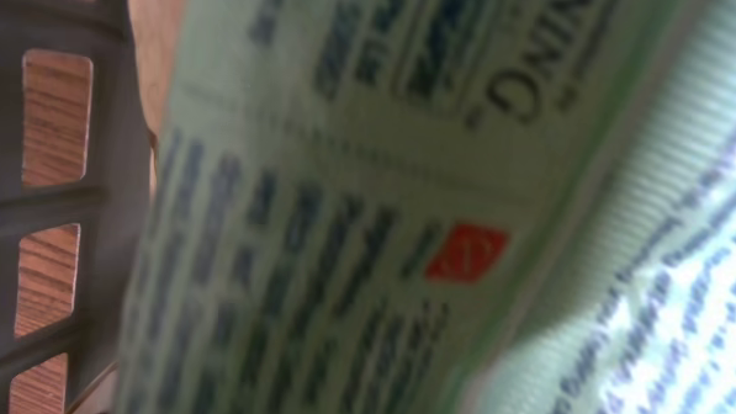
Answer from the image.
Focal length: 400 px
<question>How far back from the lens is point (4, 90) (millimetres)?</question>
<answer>68 mm.</answer>
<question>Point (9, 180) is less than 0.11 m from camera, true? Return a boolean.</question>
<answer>True</answer>
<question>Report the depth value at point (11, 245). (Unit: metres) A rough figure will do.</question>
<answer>0.08 m.</answer>
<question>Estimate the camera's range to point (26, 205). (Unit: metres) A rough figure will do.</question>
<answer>0.08 m.</answer>
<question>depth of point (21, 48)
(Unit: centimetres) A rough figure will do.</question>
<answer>7 cm.</answer>
